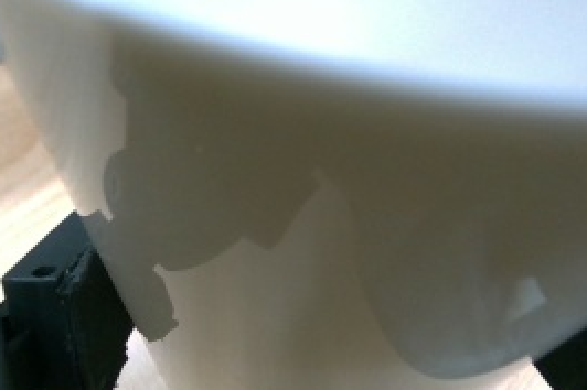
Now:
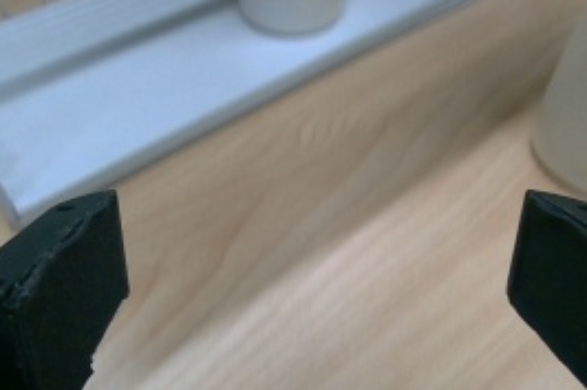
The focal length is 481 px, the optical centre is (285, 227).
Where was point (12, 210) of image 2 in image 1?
out of view
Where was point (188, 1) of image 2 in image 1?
out of view
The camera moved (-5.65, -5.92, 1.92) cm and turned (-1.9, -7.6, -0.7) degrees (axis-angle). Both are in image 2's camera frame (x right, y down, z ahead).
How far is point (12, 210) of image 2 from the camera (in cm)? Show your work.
Same point in image 1: out of view, so can't triangulate
Estimated depth ≈ 20.9 cm
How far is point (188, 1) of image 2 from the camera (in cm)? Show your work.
Same point in image 1: out of view, so can't triangulate
Estimated depth ≈ 30.6 cm
